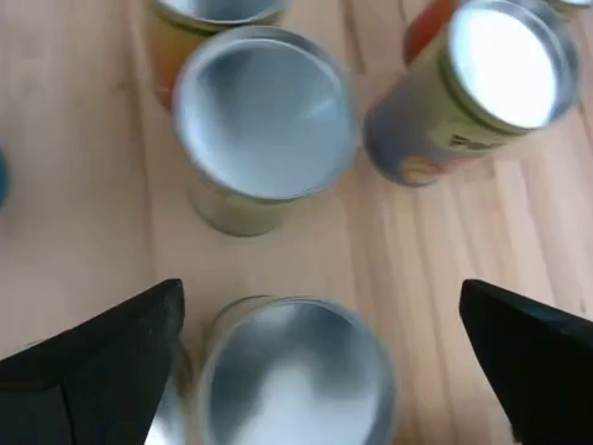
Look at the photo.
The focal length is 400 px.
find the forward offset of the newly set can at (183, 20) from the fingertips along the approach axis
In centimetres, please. 7.1
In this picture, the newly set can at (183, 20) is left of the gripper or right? left
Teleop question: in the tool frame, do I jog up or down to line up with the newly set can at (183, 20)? up
